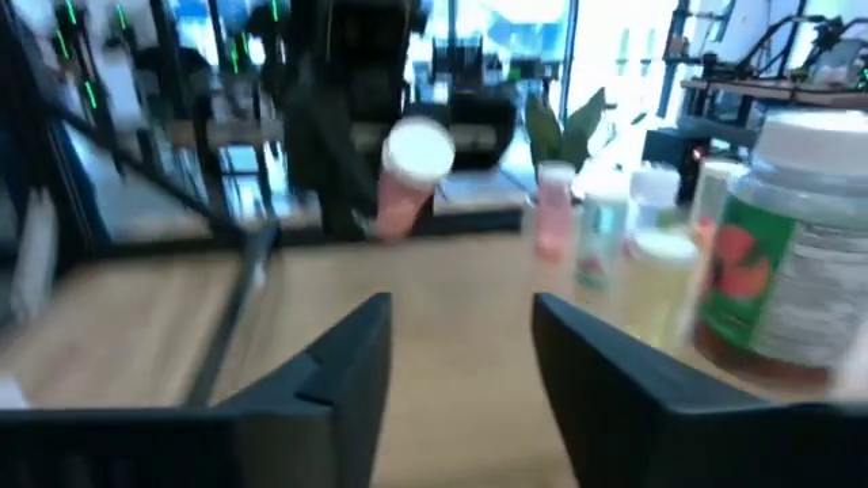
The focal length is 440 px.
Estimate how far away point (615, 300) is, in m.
0.268
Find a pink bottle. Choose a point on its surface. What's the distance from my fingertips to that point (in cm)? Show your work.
Where the fingertips would meet: at (473, 317), depth: about 10.9 cm
Pink bottle: at (552, 231), depth: about 31.6 cm
Ahead = object depth - fingertip depth = 31.6 - 10.9 = 20.7 cm
Right of the fingertips: about 7.7 cm
Down from the fingertips: about -2.7 cm
Straight-line distance = sqrt(ahead^2 + right^2 + down^2) = sqrt(20.7^2 + 7.7^2 + (-2.7)^2) = 22.3 cm
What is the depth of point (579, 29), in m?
4.102
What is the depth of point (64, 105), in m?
0.537
